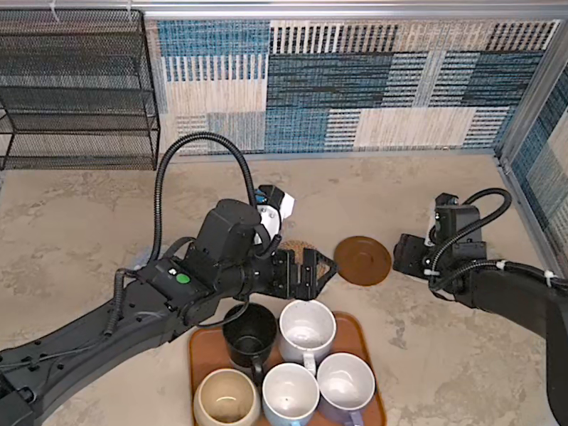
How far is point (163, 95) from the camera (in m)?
1.138
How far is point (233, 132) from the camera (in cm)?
121.2
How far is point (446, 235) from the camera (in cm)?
79.7
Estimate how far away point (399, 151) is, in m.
1.260
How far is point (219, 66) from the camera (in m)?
1.093
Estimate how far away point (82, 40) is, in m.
1.036
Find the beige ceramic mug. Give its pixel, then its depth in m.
(227, 401), 0.866 m
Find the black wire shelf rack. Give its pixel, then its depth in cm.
(47, 89), 111.5 cm
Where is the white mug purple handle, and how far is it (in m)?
(346, 382), 0.866 m
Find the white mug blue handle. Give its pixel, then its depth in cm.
(291, 390), 83.3 cm
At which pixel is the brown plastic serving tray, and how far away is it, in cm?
(261, 385), 78.8 cm
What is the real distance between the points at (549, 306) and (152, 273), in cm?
40.6
